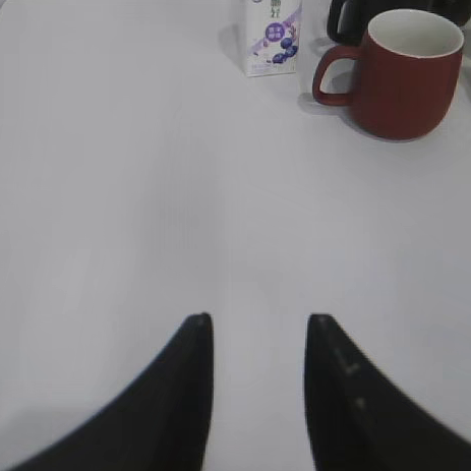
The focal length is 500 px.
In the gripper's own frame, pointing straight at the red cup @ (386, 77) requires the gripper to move up.
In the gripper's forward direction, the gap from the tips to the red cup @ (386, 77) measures 30.9 cm.
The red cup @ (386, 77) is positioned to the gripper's right.
